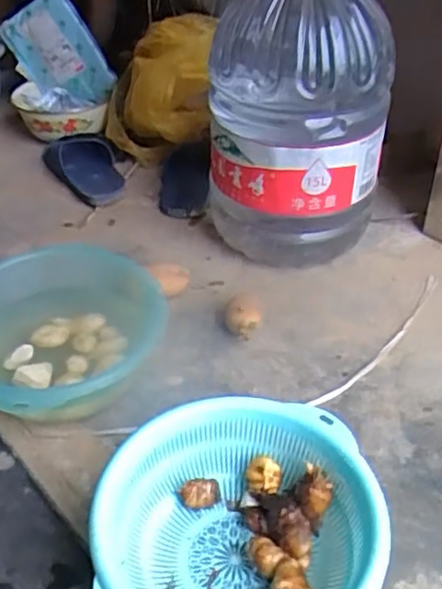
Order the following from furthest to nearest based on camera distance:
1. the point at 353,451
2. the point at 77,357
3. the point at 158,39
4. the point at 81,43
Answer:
1. the point at 81,43
2. the point at 158,39
3. the point at 77,357
4. the point at 353,451

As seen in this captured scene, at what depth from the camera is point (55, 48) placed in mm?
1164

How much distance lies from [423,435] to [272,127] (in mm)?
413

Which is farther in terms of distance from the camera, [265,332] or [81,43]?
[81,43]

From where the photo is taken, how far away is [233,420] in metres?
0.616

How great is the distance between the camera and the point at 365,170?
820 millimetres

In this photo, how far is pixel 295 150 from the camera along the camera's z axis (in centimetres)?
78.1

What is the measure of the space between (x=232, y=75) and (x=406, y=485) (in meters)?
0.527

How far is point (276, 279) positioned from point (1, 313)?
360mm

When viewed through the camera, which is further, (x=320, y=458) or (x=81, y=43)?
(x=81, y=43)

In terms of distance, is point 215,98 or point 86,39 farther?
point 86,39

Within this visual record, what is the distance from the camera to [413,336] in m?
0.793

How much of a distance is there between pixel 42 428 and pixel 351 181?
1.558ft

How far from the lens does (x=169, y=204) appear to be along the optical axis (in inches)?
39.07

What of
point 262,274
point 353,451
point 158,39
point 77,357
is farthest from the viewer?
point 158,39

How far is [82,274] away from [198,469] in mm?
288

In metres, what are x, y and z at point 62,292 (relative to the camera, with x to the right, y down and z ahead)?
(-0.192, -0.002, 0.775)

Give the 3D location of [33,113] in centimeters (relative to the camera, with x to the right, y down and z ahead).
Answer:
(-32.8, -31.7, 111.2)

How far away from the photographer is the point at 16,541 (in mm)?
574

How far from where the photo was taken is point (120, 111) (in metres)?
1.153

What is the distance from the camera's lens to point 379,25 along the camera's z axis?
79.2 centimetres

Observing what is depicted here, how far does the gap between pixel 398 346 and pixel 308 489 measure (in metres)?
0.272

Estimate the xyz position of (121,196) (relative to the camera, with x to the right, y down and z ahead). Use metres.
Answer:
(-0.160, -0.158, 1.024)
